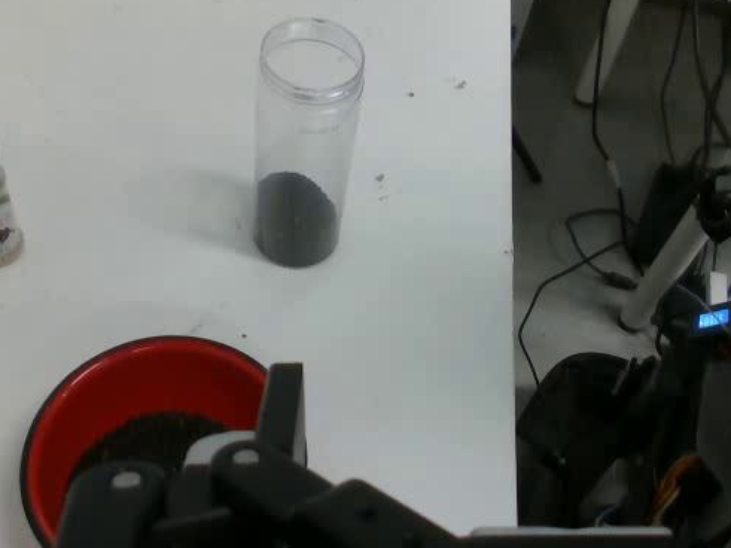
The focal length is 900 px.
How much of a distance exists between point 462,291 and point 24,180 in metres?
0.33

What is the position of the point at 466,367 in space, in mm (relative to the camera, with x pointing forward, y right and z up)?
(626, 70, -65)

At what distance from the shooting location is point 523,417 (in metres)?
1.10

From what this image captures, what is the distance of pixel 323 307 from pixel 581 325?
0.75 meters

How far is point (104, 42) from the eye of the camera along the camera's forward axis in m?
0.76

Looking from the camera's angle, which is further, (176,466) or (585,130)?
(585,130)

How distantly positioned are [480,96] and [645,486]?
0.43 meters

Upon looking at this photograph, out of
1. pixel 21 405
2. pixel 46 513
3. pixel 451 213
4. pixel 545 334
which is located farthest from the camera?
pixel 545 334

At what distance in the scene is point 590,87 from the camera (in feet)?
4.91

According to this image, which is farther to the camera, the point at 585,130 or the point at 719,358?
the point at 585,130

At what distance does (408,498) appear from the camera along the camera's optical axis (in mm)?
568

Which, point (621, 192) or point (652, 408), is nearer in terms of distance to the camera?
point (652, 408)

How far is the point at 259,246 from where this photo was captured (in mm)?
653

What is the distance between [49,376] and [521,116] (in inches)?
42.60

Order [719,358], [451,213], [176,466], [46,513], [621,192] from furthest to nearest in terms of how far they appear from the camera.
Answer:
[621,192]
[719,358]
[451,213]
[176,466]
[46,513]

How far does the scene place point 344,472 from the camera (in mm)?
573

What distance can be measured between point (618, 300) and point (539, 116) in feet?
1.17

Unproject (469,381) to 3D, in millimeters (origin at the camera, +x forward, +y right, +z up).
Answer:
(620, 72, -75)

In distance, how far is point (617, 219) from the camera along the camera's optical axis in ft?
4.65

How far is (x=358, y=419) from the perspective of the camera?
1.952ft

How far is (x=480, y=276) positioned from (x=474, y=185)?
0.09m

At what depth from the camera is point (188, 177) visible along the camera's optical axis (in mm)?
689

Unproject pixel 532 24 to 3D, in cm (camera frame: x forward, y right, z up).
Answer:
(163.6, 29.9, 44.8)
